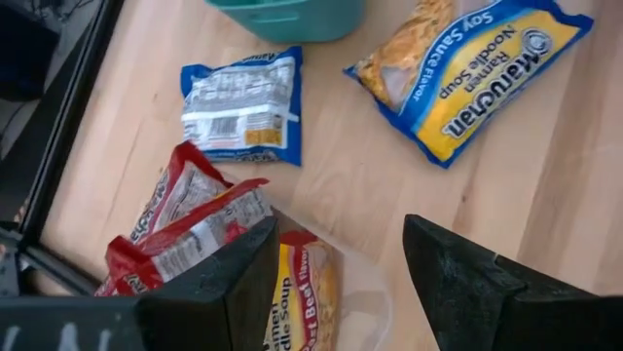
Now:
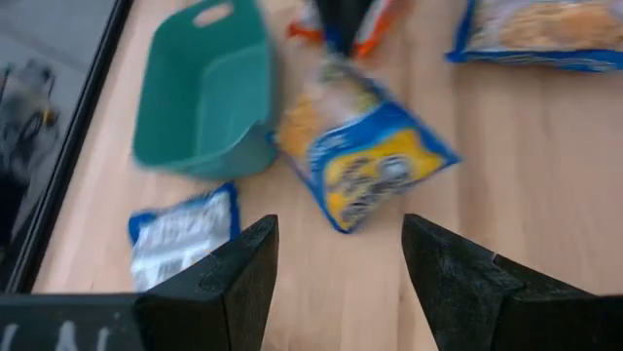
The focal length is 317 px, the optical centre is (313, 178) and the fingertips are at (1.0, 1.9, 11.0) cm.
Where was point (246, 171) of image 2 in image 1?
[321, 35]
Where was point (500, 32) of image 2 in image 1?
out of view
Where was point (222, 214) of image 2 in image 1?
[286, 78]
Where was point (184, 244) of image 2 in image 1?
[241, 102]
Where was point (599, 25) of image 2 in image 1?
out of view
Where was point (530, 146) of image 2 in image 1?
out of view
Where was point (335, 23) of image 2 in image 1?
out of view
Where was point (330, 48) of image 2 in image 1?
out of view
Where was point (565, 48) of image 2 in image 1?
out of view
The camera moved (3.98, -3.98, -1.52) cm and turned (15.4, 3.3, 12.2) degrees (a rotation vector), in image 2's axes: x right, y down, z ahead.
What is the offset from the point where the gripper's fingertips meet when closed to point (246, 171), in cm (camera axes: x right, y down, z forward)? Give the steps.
Match in image 1: (321, 35)
Lens distortion: small
Corrected for the turn = (321, 35) rotated by (-15.4, -3.3, -12.2) degrees = (283, 131)
Parallax in y = 131 − 171 = -40 px
Pixels from centre = 131 − 178 = -47 px
Depth = (focal length × move down − pixels from centre × move ahead) ÷ parallax = (317 × (-3.98) − (-47) × (-1.52)) ÷ (-40) = (-1261.66 − 71.44) ÷ (-40) = -1333.1 ÷ (-40) = 33.3 cm
Right of the camera = (x − centre x) × depth ÷ focal length = (246 − 313) × 33.3 ÷ 317 = -7.0 cm
Down from the camera = (y − centre y) × depth ÷ focal length = (171 − 178) × 33.3 ÷ 317 = -0.7 cm
From the fingertips = (right, down, depth) − fingertips = (-7.0, -0.7, 33.3) − (1.0, 1.9, 11.0) = (-8.0, -2.6, 22.3) cm
Would the fingertips close on that exact spot? no
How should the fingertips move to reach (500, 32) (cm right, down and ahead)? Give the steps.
Match in image 1: out of view, so can't triangulate
Estimated depth ≈ 25.6 cm
Right of the camera ≈ 15.3 cm
Down from the camera ≈ -12.0 cm
From the fingertips = (right, down, depth) − fingertips = (15.3, -12.0, 25.6) − (1.0, 1.9, 11.0) = (14.3, -13.9, 14.6) cm
Would the fingertips close on that exact spot? no
